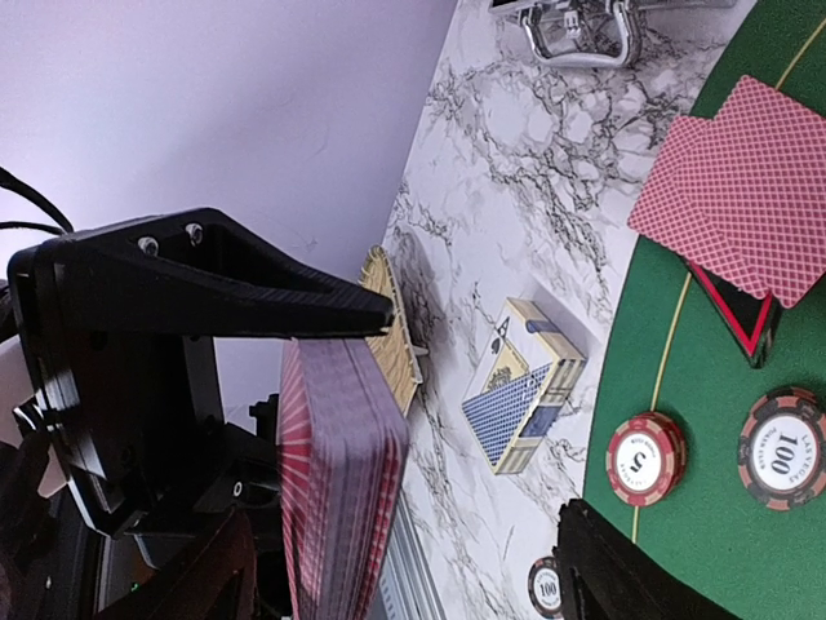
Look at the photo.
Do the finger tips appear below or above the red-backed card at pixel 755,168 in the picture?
Below.

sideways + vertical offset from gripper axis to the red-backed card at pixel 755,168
Right 13.6 centimetres, then up 7.9 centimetres.

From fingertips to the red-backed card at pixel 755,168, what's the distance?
17.5 centimetres.

